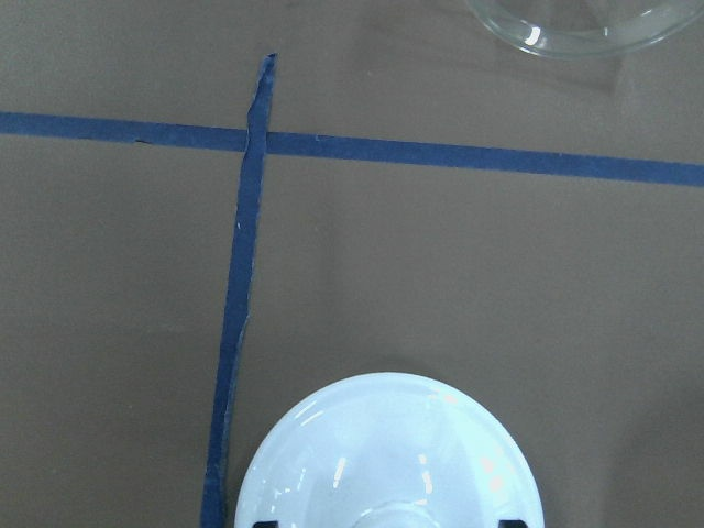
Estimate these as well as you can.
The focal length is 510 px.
Tell me the distance from the viewpoint to point <576, 245>. (Unit: cm) A rough figure will do. Format: JSON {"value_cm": 21}
I'd like the distance from the camera to point <392, 286>. (Unit: cm) A rough figure will do. Format: JSON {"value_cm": 21}
Work out how far point <25, 136> is from the camera's viewpoint. (Unit: cm) A rough figure will do. Format: JSON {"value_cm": 21}
Now find how far point <392, 286> is from point <292, 47>. (Unit: cm) A rough figure will do. Format: JSON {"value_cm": 11}
How far from the camera would you say point <292, 47> is? (Unit: cm) A rough figure will do. Format: JSON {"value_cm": 22}
distance point <576, 245> and point <25, 136>
(Unit: cm) A rough figure will do. Format: JSON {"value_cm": 23}
